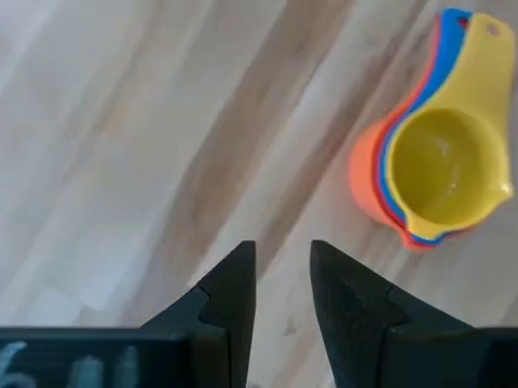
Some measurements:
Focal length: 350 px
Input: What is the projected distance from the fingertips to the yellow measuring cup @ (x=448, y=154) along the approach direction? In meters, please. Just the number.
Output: 0.13
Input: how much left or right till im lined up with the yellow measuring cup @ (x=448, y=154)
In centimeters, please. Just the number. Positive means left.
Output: -12
